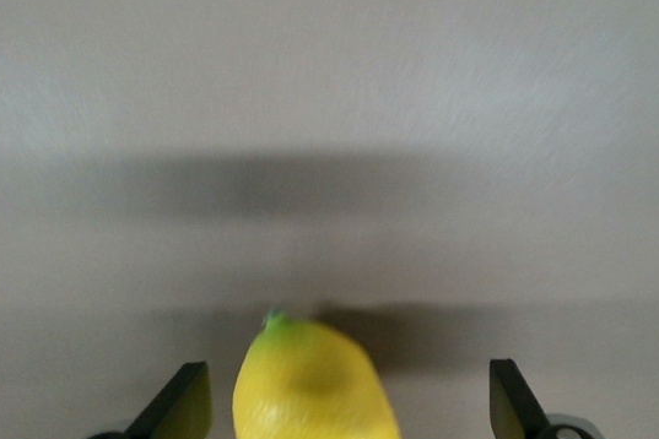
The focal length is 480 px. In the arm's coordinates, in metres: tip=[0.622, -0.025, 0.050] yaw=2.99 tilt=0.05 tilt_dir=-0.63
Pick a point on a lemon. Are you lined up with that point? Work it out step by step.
Lemon: pixel (314, 419)
Where the gripper would land: (355, 345)
Error right in the picture ≈ -0.011 m
Error up in the picture ≈ -0.015 m
Picture right, in the arm's axes = (cos(yaw), sin(yaw)) = (cos(2.99), sin(2.99)) = (-0.989, 0.151)
Picture up, in the arm's axes = (-sin(yaw), cos(yaw)) = (-0.151, -0.989)
Move = error right × picture right + error up × picture up = -0.011 × (-0.989, 0.151) + (-0.015) × (-0.151, -0.989) = (0.013, 0.013) m
Target = tip + move = (0.622, -0.025) + (0.013, 0.013) = (0.635, -0.012) m
Length of the move = √(0.013² + 0.013²) = 0.018 m
Lined up (within 0.02 m)? 0.018 < 0.02, so yes
